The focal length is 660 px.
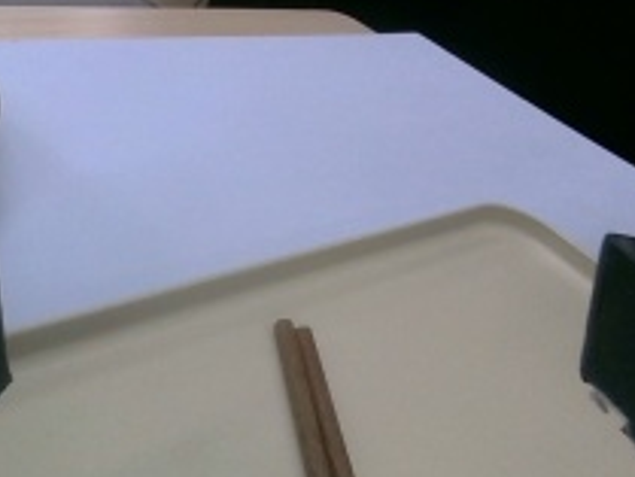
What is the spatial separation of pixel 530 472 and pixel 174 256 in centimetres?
16.0

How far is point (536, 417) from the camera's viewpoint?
278 mm

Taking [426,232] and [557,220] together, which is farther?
[557,220]

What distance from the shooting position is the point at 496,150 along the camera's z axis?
0.491m

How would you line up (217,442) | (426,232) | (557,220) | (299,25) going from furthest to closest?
(299,25), (557,220), (426,232), (217,442)

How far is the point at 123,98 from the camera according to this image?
1.207 feet

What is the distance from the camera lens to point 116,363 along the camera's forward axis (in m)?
0.220

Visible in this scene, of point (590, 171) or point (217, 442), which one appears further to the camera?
point (590, 171)

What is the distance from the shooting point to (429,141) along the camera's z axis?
0.465 metres

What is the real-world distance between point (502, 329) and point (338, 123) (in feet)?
0.599

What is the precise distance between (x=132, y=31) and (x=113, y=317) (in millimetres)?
350

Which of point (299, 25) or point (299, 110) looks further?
point (299, 25)

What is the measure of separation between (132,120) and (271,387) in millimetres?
187

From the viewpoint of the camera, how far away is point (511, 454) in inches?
10.12

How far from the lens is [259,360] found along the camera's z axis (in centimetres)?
24.6

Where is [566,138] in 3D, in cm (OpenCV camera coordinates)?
(19.8, -8.1, 55.9)

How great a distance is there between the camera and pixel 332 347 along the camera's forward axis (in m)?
0.265

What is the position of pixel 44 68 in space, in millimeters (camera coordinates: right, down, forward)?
(-159, -99, 363)

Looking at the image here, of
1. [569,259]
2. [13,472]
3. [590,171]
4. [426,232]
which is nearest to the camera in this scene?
[13,472]

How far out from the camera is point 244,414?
0.735 feet

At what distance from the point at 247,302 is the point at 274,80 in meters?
0.237

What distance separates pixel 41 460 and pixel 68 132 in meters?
0.190

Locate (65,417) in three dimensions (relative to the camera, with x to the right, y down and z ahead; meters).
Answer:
(-0.078, 0.056, 0.197)
